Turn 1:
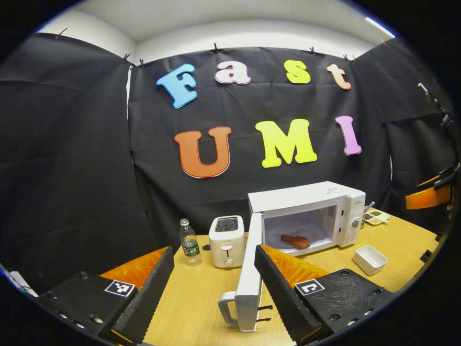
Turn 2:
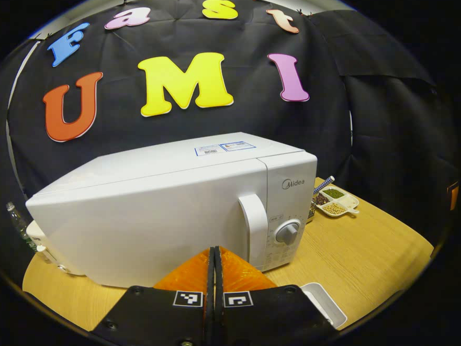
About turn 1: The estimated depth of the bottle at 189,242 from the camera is 0.507 m.
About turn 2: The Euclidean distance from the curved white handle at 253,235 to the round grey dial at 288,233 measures 0.078 m.
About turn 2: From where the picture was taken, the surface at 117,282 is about 0.169 m away.
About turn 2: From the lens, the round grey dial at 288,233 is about 0.200 m away.
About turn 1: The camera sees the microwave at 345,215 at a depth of 0.456 m.
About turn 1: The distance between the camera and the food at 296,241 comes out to 0.516 m.
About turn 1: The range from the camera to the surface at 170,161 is 0.845 m.
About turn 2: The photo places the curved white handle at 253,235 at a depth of 0.149 m.
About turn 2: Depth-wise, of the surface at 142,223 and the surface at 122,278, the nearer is the surface at 142,223.
